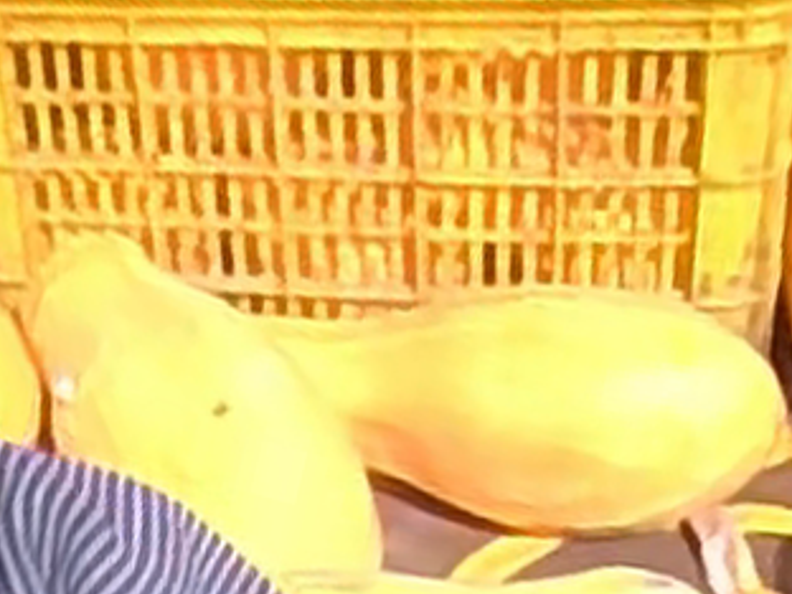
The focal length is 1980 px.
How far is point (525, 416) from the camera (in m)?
1.056
